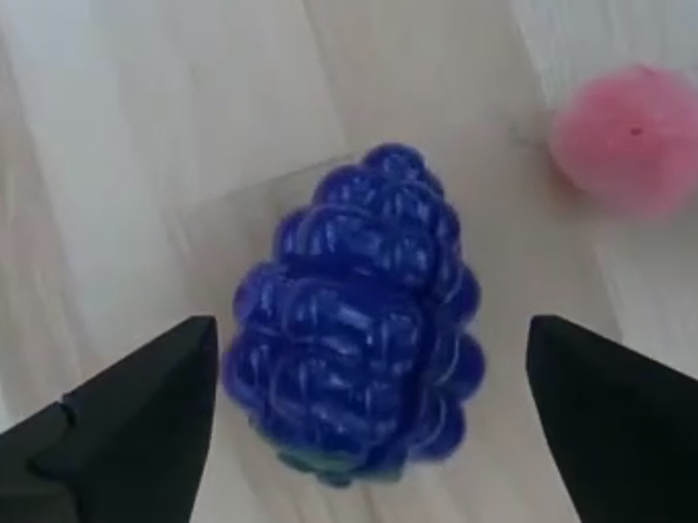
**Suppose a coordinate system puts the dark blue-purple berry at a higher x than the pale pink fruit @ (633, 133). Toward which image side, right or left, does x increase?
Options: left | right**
left

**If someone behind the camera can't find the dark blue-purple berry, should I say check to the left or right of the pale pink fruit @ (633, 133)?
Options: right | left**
left

